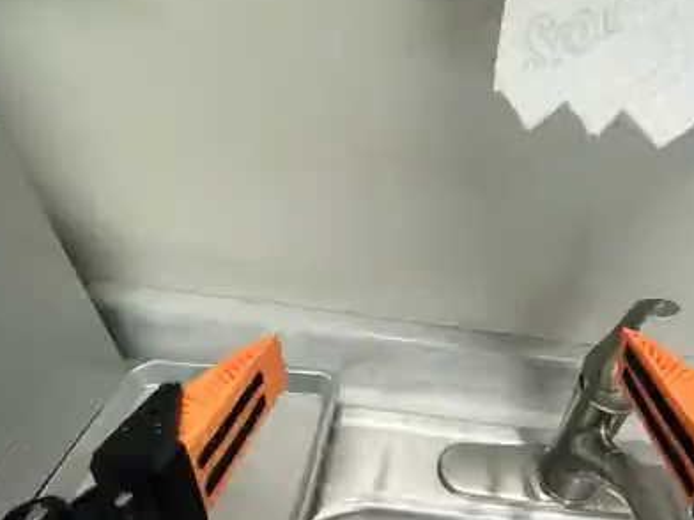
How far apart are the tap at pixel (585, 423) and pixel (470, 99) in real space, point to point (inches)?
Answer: 11.2
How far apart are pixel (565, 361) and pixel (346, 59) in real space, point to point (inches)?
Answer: 14.5
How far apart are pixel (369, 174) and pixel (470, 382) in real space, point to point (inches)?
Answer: 10.5
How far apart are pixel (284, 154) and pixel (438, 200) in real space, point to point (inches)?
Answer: 5.5
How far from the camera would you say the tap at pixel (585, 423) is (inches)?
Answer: 12.9
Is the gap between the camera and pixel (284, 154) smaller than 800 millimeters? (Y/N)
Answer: Y.
